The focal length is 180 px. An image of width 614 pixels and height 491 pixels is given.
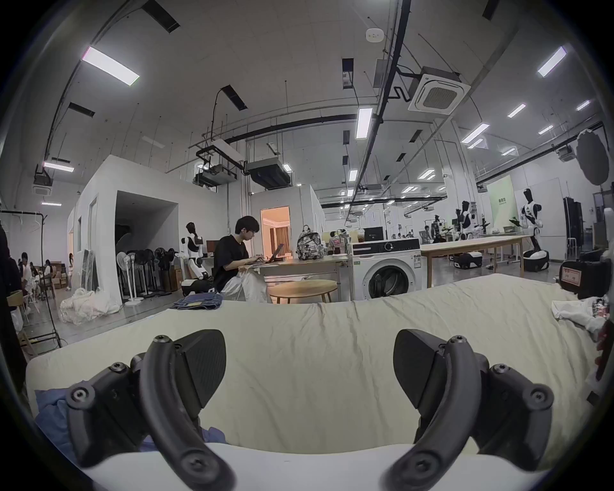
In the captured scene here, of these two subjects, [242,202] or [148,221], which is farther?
[242,202]

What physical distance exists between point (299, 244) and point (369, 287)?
0.761 meters

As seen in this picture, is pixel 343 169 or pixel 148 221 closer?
pixel 148 221

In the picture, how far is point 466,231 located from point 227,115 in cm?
745.9

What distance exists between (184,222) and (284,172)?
3.513m

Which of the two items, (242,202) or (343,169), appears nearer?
(242,202)

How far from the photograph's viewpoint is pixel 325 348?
46.0 centimetres

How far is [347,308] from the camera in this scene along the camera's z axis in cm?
77.7

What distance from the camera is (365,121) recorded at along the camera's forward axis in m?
3.264

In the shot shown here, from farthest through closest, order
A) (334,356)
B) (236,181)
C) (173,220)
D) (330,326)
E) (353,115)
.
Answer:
(236,181), (173,220), (353,115), (330,326), (334,356)

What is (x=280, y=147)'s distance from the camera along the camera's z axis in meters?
6.914

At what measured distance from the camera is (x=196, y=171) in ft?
16.779

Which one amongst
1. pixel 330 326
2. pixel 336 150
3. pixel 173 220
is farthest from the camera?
pixel 336 150

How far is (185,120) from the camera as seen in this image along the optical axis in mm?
3997

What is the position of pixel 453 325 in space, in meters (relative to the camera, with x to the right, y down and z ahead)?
(0.460, 0.250, 0.415)

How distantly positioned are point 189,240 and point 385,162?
29.435 feet

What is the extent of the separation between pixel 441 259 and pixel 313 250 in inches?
221.79

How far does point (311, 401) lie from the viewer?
0.263 metres

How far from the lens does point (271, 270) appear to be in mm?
1623

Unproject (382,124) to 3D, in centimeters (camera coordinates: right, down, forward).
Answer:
(283.8, -456.7, 551.1)

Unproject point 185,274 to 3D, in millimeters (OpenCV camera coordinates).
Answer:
(-3278, 758, 4169)

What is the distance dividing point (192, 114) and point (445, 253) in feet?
22.044

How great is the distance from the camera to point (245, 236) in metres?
1.678
